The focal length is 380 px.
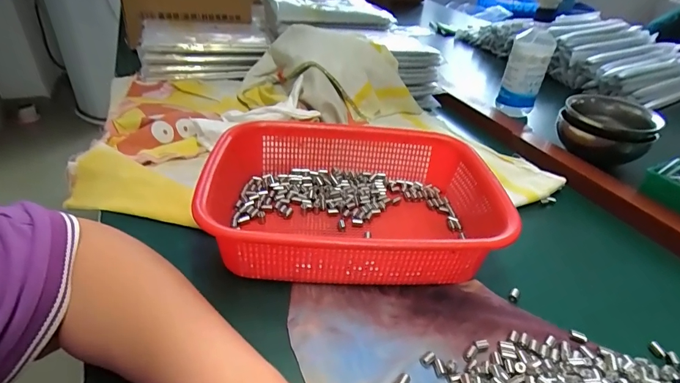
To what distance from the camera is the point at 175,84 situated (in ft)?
2.321

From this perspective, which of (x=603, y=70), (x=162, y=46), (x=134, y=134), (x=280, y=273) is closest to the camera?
(x=280, y=273)

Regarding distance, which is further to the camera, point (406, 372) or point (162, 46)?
point (162, 46)

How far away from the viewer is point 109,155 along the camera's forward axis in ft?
1.467

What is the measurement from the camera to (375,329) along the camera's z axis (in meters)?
0.314

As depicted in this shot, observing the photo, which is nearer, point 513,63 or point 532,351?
point 532,351

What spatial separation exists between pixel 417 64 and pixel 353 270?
0.468 metres

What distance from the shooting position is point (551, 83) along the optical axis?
938mm

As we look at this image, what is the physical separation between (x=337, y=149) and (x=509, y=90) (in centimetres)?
40.6

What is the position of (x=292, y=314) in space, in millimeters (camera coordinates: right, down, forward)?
(-39, 102, 315)

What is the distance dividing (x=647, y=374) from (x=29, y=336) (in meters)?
0.420

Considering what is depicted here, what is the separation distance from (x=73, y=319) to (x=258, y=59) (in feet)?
2.074

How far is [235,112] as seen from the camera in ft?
1.836

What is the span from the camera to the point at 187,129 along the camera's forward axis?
0.546 metres

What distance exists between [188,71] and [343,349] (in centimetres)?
64.0

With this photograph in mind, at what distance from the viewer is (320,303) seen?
0.329 metres

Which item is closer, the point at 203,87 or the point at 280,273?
the point at 280,273

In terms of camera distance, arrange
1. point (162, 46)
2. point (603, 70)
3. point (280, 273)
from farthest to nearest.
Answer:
point (603, 70) → point (162, 46) → point (280, 273)

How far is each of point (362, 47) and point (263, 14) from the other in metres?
0.512

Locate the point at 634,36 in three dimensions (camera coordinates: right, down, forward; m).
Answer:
(0.750, -0.395, 0.970)

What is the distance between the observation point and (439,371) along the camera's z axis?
0.946 feet

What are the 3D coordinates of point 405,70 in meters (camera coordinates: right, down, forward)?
(0.116, -0.213, 0.670)

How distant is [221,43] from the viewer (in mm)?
740
